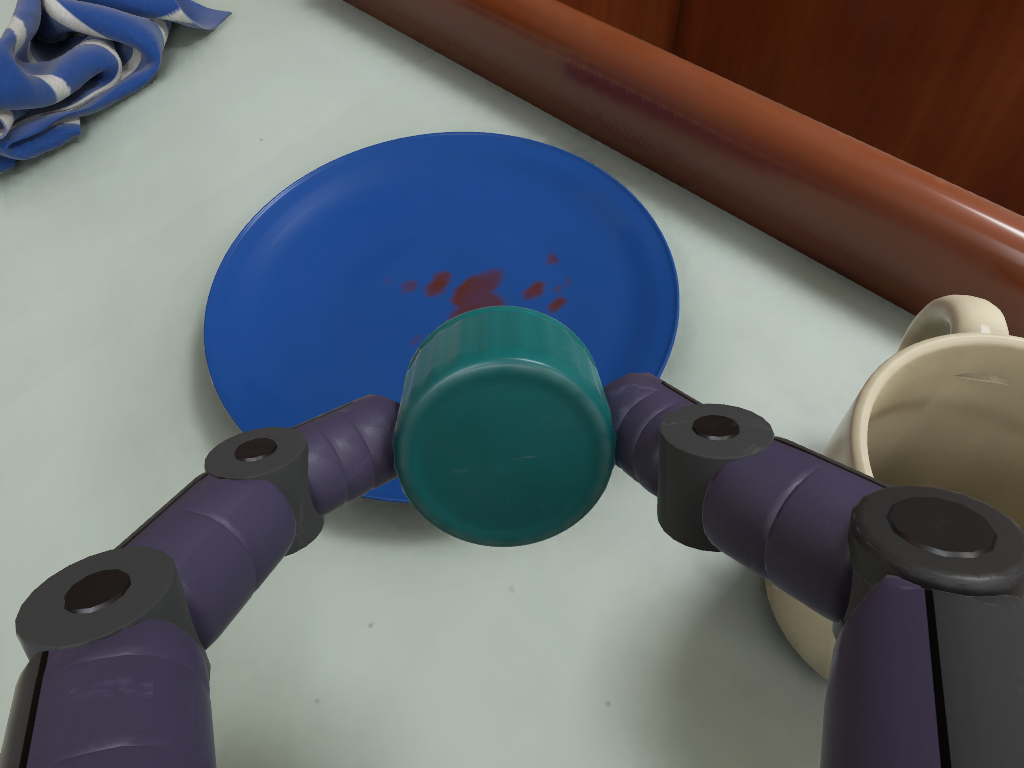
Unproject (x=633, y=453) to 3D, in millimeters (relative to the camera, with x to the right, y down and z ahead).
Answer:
(20, 12, 120)

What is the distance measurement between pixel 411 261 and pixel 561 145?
11.2 cm

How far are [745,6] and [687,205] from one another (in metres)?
1.24

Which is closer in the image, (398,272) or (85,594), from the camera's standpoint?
(85,594)

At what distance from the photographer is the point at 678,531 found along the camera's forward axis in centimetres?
11.3

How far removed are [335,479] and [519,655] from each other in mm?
146

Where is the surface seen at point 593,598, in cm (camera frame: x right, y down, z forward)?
(2.8, 7.5, 24.9)

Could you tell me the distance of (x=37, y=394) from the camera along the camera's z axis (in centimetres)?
30.6

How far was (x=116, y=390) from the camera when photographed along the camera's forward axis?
0.31 m

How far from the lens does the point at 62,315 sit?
0.33 m

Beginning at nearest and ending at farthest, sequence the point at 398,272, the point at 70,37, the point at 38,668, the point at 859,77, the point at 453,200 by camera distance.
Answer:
the point at 38,668 < the point at 398,272 < the point at 453,200 < the point at 70,37 < the point at 859,77

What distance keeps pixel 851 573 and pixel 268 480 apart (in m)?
0.08

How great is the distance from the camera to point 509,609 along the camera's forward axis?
0.814 ft

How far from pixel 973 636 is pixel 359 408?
95mm

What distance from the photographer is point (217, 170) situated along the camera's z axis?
14.94 inches

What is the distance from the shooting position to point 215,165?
38.2cm

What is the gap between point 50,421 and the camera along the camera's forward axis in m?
0.30

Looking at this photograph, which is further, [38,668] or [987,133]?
[987,133]

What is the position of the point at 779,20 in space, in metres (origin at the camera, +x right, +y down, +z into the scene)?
(0.496, -0.674, 1.325)

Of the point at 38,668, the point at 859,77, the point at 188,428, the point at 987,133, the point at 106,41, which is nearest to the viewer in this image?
the point at 38,668

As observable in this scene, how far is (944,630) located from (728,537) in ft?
0.11

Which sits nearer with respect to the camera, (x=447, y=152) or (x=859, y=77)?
(x=447, y=152)

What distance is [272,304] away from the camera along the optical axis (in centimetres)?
31.4
